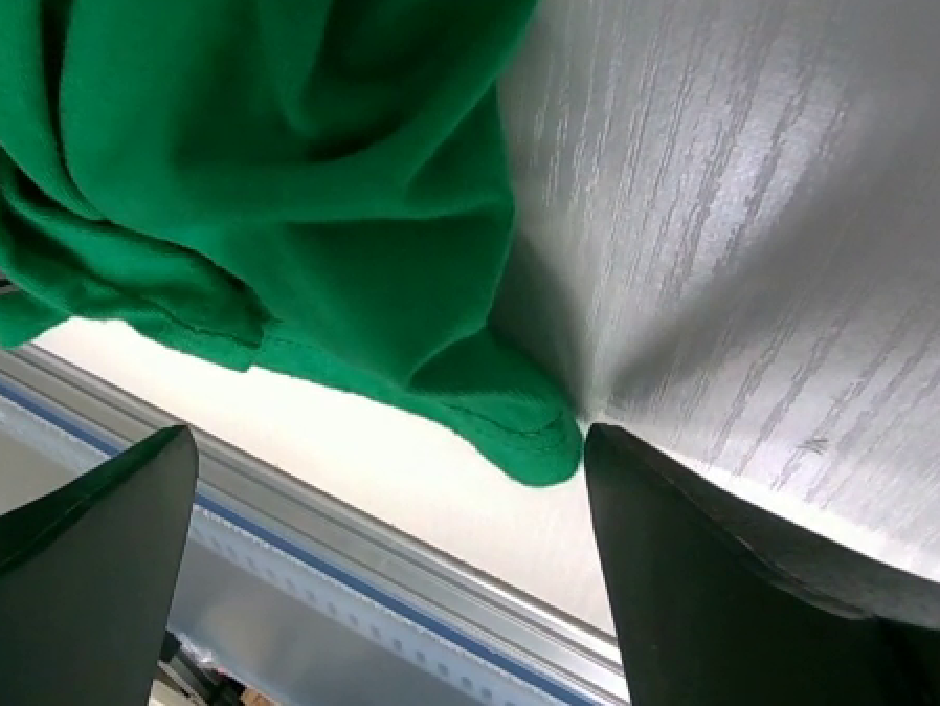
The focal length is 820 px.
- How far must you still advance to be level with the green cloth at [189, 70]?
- 1.2 centimetres.
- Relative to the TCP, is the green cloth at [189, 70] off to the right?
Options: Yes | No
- No
